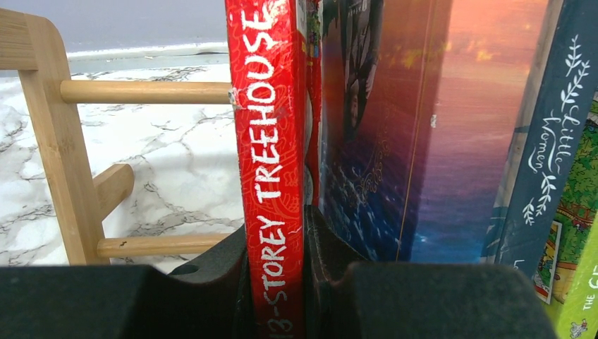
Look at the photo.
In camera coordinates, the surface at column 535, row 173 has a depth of 10.7 centimetres.
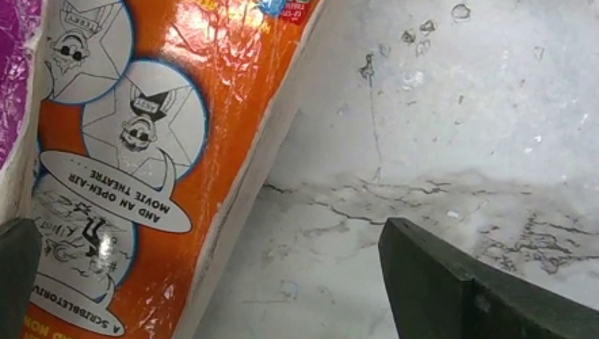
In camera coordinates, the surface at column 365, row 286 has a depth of 21.3 centimetres.
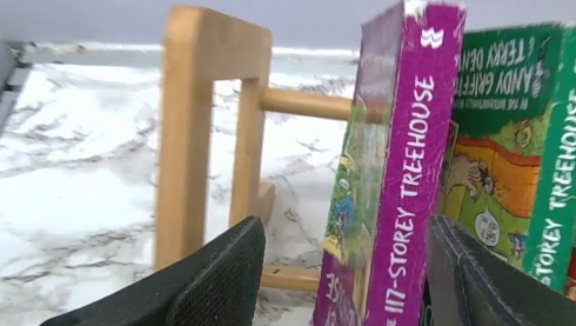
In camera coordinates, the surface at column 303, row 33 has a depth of 51.0 centimetres.
